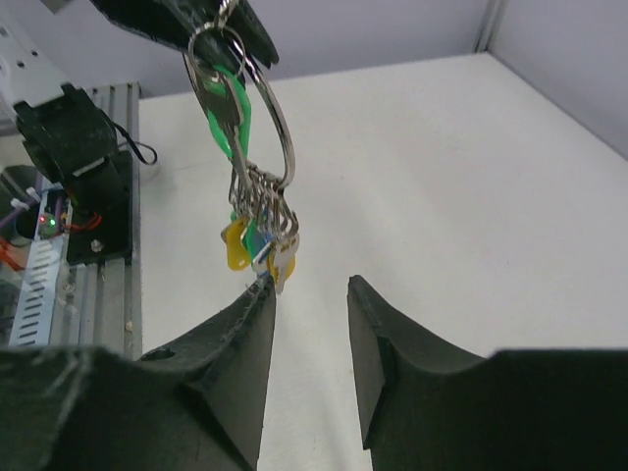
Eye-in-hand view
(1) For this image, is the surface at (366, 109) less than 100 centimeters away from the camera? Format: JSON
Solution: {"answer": true}
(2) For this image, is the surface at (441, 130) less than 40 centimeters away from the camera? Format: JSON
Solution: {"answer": false}
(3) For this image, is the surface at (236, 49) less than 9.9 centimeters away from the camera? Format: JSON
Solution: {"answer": false}
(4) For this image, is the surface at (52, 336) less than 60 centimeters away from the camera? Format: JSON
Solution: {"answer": true}
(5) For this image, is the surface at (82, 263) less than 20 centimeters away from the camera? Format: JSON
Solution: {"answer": false}
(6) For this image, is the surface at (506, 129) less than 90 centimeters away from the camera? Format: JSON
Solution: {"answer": true}
